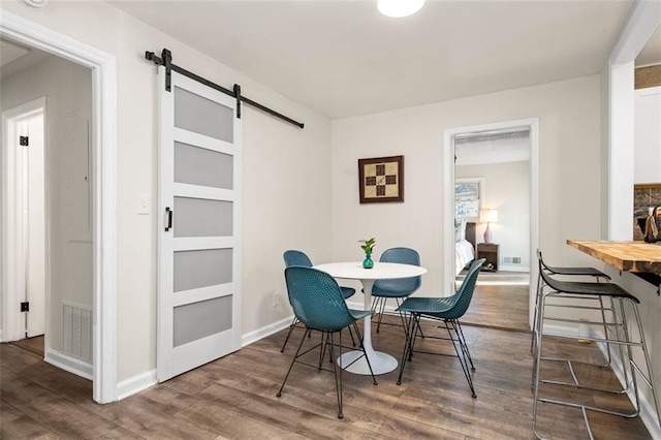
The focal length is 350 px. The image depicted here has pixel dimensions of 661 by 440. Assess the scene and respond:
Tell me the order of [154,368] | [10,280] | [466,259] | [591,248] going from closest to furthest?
[591,248]
[154,368]
[10,280]
[466,259]

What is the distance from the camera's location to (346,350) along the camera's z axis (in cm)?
302

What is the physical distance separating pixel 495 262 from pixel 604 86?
5.39 metres

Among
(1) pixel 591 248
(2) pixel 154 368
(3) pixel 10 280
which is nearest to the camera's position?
(1) pixel 591 248

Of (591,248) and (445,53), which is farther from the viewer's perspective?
(445,53)

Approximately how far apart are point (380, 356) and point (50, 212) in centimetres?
286

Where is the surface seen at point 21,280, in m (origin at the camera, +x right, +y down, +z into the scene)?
(-2.87, 0.56, 3.27)

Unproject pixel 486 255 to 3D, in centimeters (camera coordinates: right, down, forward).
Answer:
(352, 80, 793)

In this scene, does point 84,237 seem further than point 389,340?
No

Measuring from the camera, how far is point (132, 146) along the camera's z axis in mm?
2299

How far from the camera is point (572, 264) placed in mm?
3371

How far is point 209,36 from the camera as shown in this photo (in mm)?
2570

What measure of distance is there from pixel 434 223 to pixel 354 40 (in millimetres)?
2200

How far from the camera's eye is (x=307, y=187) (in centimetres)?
416

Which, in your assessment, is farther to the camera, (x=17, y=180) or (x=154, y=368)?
(x=17, y=180)

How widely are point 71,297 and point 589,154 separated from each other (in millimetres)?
4592

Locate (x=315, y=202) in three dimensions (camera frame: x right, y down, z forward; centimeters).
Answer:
(-18, -21, 432)

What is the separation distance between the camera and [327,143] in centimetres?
461

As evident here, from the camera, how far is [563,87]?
11.2 feet

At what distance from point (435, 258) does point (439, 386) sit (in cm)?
185

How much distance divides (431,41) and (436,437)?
8.45 feet

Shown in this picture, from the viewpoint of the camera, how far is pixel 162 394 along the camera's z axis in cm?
225

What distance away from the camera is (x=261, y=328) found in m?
3.39
